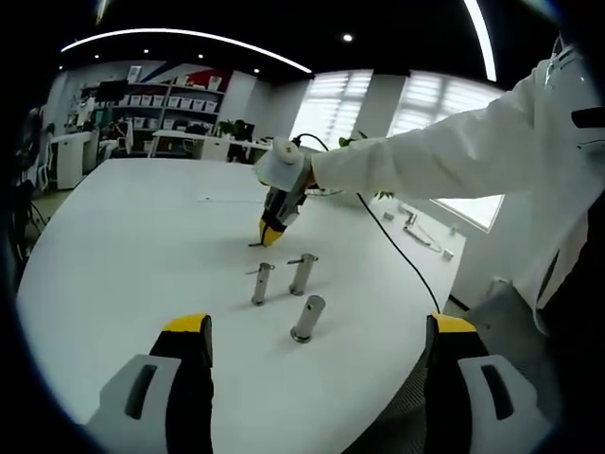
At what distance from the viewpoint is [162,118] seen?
121.56 inches

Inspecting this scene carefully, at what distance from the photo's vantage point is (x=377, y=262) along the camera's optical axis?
18.77 inches

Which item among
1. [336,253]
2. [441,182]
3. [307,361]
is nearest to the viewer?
[307,361]

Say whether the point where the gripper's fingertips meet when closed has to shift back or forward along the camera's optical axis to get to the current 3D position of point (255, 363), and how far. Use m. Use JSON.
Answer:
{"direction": "forward", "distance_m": 0.053}

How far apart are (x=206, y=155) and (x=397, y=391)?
3015 millimetres

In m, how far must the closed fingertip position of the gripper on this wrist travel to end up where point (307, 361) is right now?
0.12

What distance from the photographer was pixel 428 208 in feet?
6.98

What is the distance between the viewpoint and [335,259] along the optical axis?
427 mm

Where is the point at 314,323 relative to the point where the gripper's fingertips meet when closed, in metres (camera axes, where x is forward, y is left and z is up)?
(0.090, 0.005, -0.043)

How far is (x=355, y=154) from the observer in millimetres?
291

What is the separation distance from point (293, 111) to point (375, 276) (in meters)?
4.62

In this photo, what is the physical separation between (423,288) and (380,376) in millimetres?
296

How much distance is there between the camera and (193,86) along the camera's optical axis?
3.14 metres

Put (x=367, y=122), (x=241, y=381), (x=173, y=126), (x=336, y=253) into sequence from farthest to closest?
(x=173, y=126)
(x=367, y=122)
(x=336, y=253)
(x=241, y=381)

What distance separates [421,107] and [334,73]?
6.991ft

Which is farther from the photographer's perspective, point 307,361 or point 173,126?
point 173,126

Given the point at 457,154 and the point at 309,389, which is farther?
the point at 457,154

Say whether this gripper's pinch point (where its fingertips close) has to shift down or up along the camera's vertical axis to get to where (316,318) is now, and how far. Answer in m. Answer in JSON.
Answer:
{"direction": "down", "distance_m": 0.035}

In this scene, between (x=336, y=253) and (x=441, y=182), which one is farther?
(x=336, y=253)

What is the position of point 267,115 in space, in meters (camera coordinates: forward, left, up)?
(4.729, 1.299, 3.152)

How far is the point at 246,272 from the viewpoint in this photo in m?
0.30

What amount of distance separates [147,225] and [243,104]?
213.18 inches

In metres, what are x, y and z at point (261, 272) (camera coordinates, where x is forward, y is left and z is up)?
(0.225, 0.063, -0.049)

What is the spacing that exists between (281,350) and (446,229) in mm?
1700

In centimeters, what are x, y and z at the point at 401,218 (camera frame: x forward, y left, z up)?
(109.8, -50.2, 7.1)

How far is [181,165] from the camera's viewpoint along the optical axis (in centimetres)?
72.6

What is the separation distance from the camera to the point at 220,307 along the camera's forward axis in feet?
0.72
